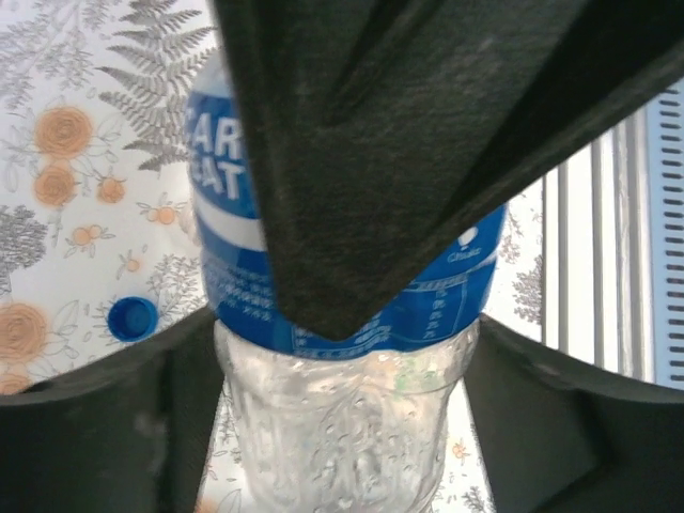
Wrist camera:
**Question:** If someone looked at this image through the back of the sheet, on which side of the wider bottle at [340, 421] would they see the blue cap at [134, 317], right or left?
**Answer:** Right.

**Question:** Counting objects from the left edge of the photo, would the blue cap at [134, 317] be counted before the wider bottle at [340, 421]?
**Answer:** Yes.

